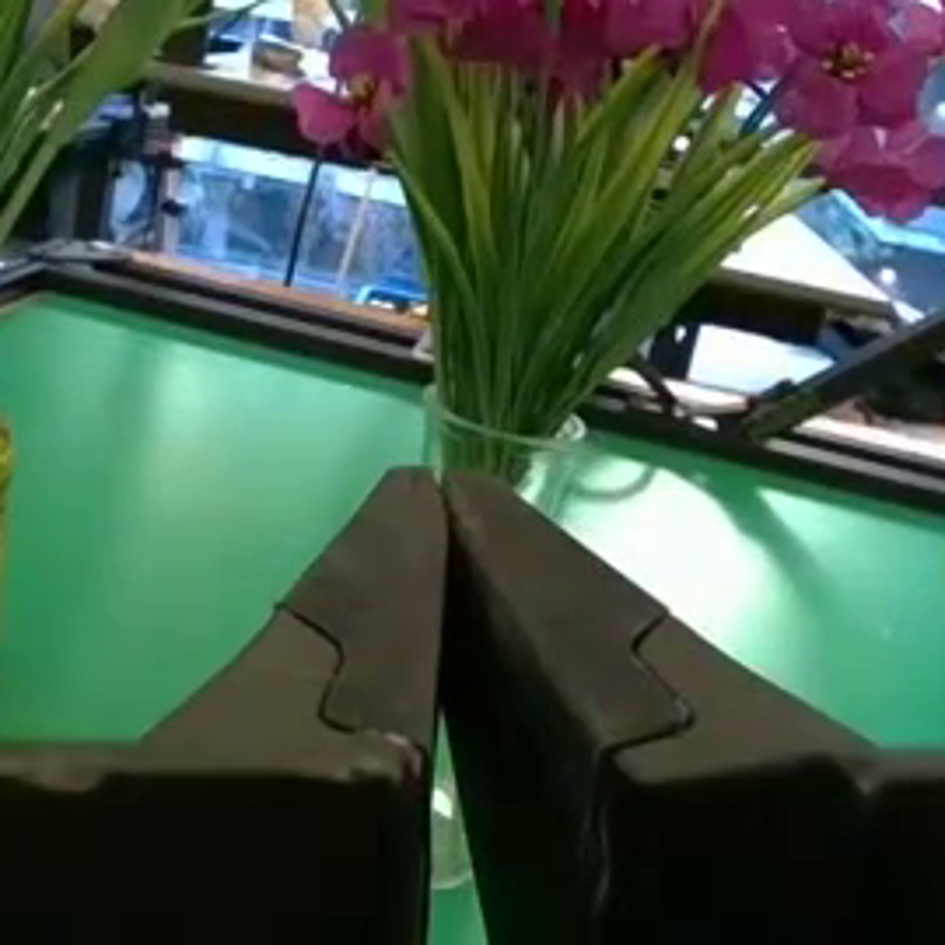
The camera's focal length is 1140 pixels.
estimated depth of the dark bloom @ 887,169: 27 centimetres
